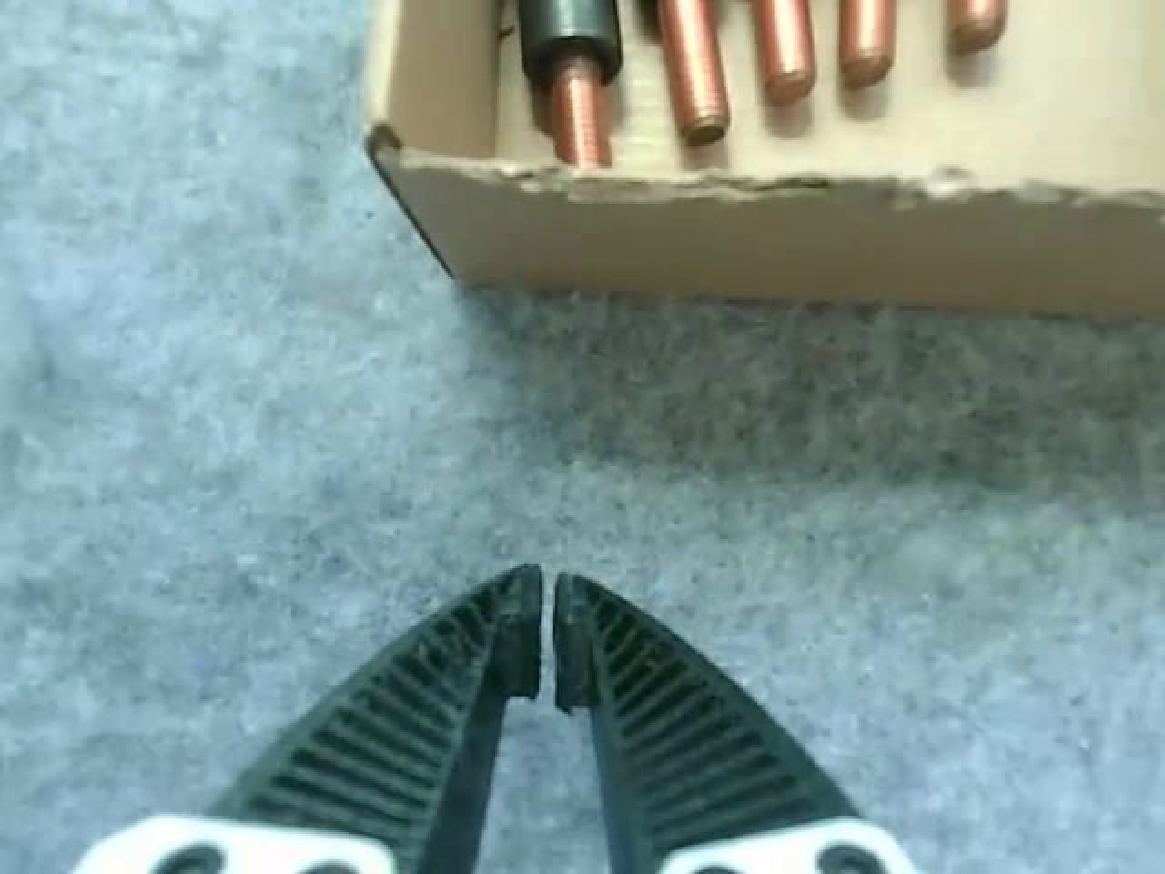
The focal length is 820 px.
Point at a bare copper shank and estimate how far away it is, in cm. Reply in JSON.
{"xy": [798, 55], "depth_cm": 14.2}
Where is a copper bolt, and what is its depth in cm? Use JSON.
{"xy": [688, 35], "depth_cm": 14.3}
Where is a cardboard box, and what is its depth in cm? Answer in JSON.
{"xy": [876, 217], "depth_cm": 10.6}
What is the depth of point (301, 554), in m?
0.141
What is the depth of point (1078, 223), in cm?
10.4
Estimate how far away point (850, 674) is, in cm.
13.5
